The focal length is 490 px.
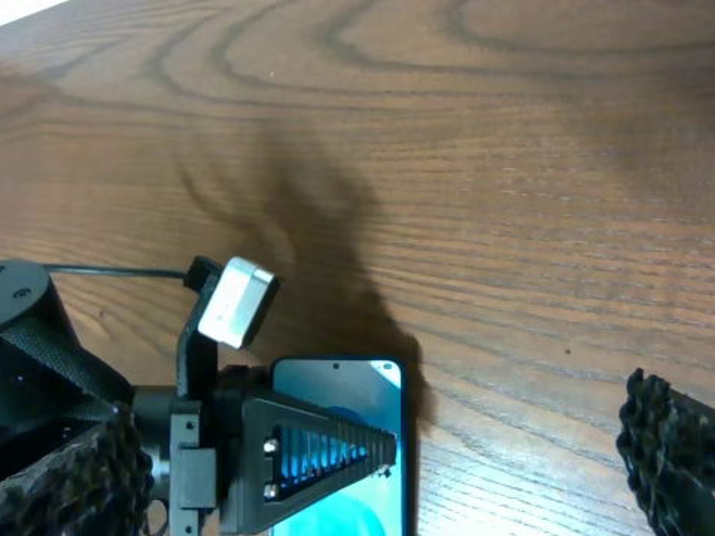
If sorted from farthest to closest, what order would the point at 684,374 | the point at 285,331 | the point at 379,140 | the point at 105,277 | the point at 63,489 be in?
the point at 105,277, the point at 285,331, the point at 379,140, the point at 684,374, the point at 63,489

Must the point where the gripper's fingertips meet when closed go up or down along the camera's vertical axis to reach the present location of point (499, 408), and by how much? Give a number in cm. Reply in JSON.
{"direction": "down", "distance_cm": 3.8}

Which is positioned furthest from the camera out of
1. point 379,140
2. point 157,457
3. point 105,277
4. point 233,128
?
point 105,277

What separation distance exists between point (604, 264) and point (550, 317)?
36mm

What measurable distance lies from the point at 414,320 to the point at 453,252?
0.045 metres

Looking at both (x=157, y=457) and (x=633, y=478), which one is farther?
(x=157, y=457)

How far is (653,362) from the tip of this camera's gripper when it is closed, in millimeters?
176

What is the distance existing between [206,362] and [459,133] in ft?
0.605

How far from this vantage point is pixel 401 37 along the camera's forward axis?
0.298 m

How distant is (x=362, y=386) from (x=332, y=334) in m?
0.051

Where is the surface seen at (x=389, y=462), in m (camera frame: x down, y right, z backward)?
(0.097, 0.016, -0.241)

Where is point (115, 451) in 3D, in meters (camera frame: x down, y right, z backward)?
(0.033, -0.044, -0.088)

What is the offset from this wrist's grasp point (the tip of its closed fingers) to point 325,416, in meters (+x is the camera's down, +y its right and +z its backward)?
(0.037, -0.017, -0.138)

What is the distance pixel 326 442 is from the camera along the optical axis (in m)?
0.235

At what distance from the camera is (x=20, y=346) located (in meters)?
0.200

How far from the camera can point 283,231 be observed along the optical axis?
0.336m

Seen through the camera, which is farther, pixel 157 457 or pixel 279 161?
pixel 279 161

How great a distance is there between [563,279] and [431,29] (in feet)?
0.551

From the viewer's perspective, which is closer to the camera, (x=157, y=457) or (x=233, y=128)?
(x=157, y=457)

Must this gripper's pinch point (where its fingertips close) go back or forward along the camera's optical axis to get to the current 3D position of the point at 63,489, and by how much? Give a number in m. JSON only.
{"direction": "back", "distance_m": 0.021}

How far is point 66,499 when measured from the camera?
7.5 centimetres

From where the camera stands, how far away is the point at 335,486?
232 mm

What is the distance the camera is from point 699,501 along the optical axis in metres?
0.066

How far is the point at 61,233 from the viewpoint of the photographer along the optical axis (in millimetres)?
498

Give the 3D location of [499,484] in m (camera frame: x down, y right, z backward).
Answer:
(0.110, 0.072, -0.244)

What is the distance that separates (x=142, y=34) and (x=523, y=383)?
44.9 cm

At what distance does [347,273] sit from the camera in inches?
11.98
